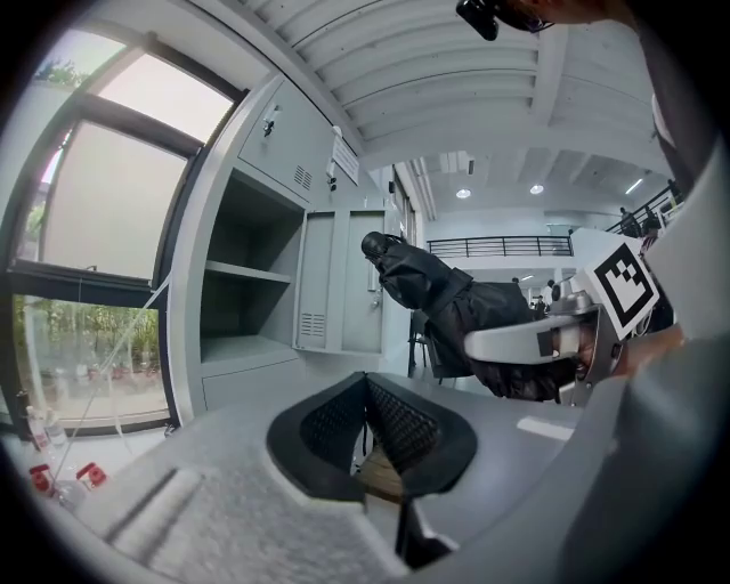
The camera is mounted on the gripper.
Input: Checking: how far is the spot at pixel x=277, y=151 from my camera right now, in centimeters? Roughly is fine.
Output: about 38 centimeters
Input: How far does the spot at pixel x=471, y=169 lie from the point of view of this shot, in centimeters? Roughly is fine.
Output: about 373 centimeters
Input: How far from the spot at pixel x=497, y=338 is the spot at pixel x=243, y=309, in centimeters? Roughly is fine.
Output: about 82 centimeters
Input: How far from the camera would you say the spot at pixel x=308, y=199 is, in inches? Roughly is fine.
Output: about 20 inches
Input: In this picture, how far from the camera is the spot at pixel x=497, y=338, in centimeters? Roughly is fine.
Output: about 12 centimeters
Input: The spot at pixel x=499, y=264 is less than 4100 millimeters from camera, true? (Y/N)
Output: N
